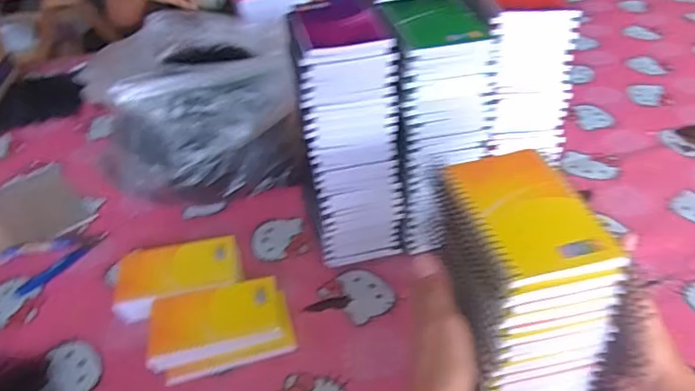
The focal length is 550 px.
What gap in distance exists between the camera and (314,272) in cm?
68.0

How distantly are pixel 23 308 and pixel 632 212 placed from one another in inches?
30.29

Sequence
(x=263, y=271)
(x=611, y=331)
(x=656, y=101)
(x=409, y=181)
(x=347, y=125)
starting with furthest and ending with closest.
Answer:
(x=656, y=101)
(x=263, y=271)
(x=409, y=181)
(x=347, y=125)
(x=611, y=331)

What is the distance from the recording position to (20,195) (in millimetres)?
1011

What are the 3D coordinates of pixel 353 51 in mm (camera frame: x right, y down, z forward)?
(6, -134, 513)

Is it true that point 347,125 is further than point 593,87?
No

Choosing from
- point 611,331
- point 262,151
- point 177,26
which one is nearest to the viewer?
point 611,331

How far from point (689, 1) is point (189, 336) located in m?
1.393

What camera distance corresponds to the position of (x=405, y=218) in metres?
0.662

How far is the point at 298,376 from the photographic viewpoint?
569 millimetres

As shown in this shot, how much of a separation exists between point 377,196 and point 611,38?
84.6 cm

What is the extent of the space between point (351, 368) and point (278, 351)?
0.079 m

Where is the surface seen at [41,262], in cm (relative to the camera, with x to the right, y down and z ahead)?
(-39.1, 8.6, 72.6)

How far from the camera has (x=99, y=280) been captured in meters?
0.691

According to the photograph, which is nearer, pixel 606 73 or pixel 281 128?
pixel 281 128

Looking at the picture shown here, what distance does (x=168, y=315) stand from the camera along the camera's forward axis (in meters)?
0.596

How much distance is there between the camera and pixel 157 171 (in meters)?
0.710

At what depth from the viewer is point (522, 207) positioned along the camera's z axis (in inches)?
15.49

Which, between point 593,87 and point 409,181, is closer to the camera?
point 409,181

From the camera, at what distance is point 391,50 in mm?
520

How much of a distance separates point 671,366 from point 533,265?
156 millimetres

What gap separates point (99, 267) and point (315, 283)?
276 mm

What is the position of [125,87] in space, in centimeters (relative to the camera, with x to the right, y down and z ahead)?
(-26.8, -13.0, 67.2)
